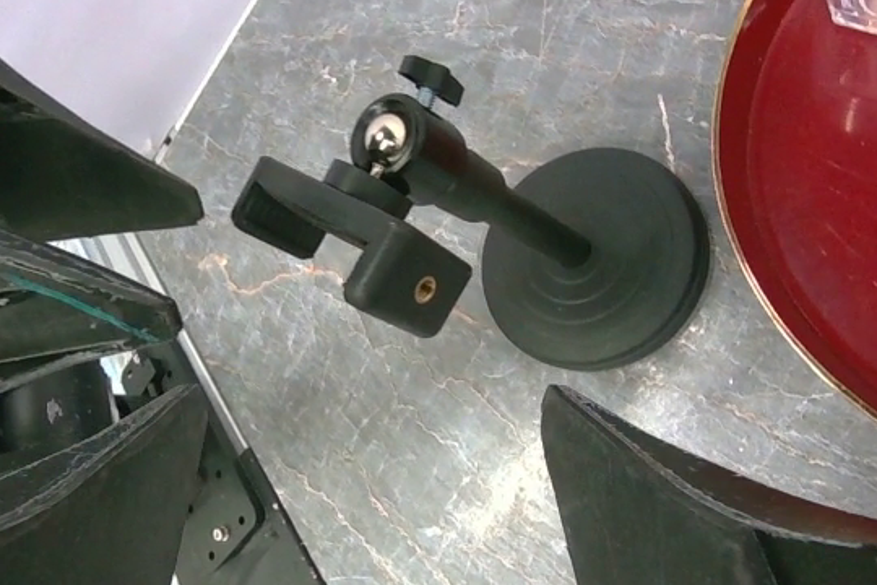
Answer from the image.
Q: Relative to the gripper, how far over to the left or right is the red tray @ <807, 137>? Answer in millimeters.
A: right 186 millimetres
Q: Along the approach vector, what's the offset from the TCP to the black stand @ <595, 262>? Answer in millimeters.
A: 134 millimetres
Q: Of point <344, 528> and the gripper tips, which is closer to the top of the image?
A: the gripper tips
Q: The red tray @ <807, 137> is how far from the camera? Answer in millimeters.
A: 269 millimetres
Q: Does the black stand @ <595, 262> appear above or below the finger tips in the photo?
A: above
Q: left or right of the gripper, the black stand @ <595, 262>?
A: right
